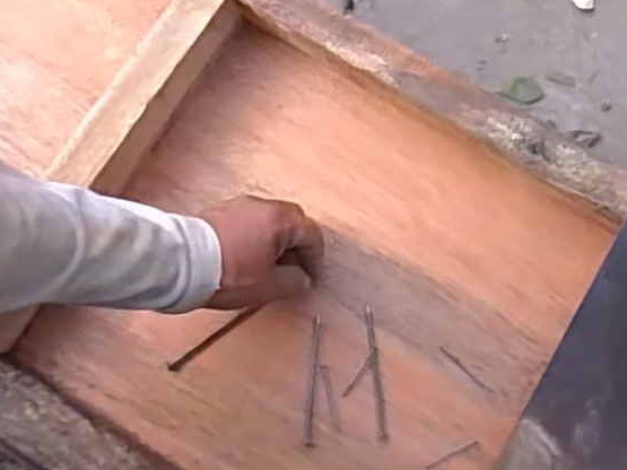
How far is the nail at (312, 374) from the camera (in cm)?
60.7
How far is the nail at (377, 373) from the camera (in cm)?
60.7
